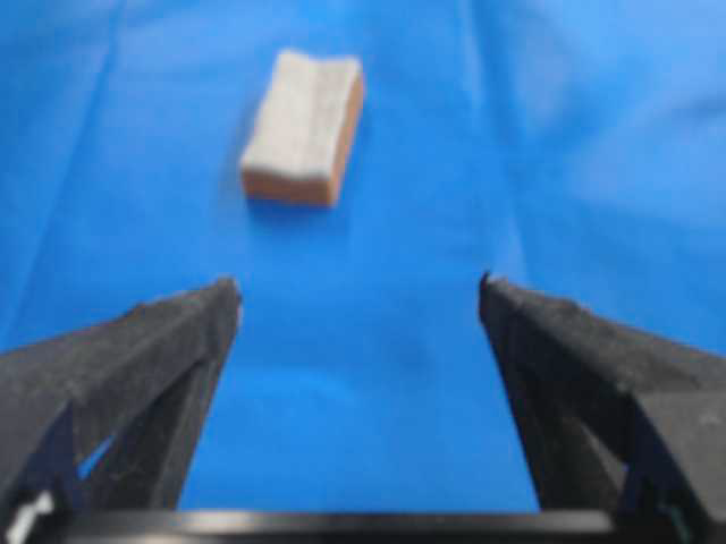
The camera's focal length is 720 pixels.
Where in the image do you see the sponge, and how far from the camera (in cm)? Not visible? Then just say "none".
(303, 110), 44.3 cm
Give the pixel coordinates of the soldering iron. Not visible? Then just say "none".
none
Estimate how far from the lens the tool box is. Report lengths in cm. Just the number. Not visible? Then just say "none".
none
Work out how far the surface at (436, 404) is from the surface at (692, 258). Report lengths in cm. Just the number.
17.4
